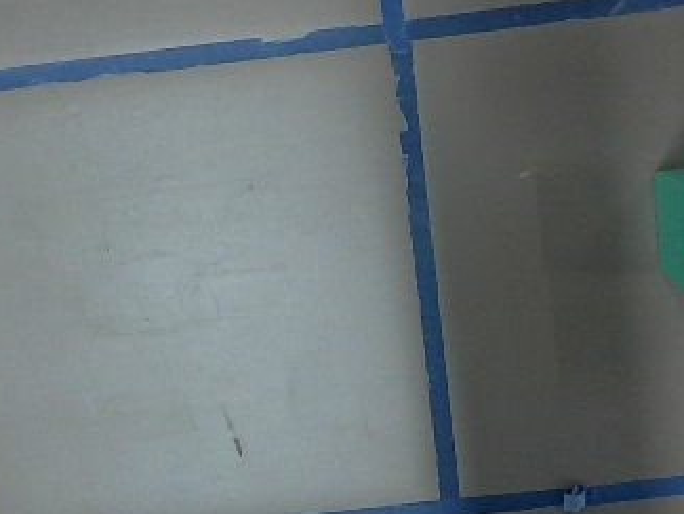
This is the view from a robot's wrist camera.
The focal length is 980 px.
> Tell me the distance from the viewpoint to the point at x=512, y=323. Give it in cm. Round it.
48 cm
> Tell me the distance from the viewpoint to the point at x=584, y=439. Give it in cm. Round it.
49 cm
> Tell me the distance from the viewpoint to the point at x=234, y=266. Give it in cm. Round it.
48 cm
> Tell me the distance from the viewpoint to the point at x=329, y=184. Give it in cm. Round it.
46 cm
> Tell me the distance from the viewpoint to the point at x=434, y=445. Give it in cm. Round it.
49 cm
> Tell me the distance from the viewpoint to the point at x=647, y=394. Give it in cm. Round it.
48 cm
